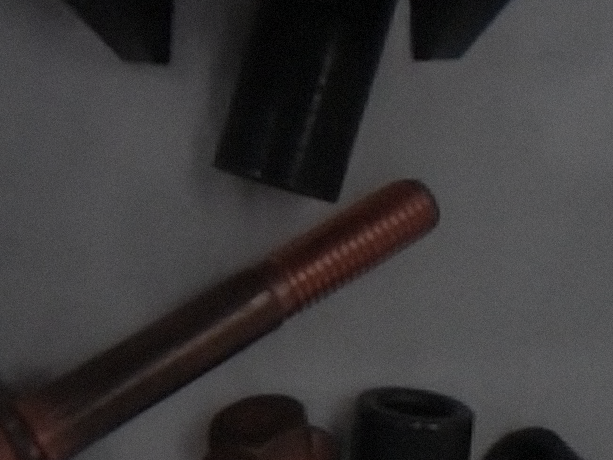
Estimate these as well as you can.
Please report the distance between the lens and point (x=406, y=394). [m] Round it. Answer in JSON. {"value_m": 0.15}
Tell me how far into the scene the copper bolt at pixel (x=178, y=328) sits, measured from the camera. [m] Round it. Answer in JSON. {"value_m": 0.13}
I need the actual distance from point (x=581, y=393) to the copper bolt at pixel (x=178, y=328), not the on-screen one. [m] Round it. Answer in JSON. {"value_m": 0.08}
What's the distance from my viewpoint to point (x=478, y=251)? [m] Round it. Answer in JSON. {"value_m": 0.16}
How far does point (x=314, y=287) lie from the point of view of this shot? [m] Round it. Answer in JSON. {"value_m": 0.14}
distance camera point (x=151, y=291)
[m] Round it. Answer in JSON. {"value_m": 0.14}
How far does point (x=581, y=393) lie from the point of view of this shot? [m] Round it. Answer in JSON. {"value_m": 0.17}
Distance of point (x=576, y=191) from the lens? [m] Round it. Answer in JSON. {"value_m": 0.16}
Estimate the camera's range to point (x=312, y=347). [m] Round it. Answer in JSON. {"value_m": 0.15}
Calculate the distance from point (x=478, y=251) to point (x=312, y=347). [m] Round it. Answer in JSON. {"value_m": 0.03}
